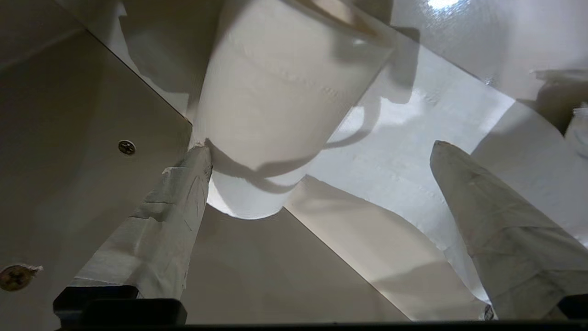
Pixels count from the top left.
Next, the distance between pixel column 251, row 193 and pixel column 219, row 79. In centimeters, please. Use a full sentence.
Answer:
In the real scene, pixel column 251, row 193 and pixel column 219, row 79 are separated by 5.6 cm, point to point.
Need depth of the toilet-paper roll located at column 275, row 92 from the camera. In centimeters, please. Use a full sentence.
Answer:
From the viewpoint of this photo, the toilet-paper roll located at column 275, row 92 is 10.7 cm away.
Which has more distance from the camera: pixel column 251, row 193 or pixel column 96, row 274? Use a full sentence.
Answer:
For pixel column 96, row 274 versus pixel column 251, row 193, the deeper object is pixel column 251, row 193.
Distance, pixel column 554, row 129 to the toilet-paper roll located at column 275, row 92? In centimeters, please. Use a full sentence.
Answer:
In the real scene, pixel column 554, row 129 and the toilet-paper roll located at column 275, row 92 are separated by 14.2 cm, point to point.
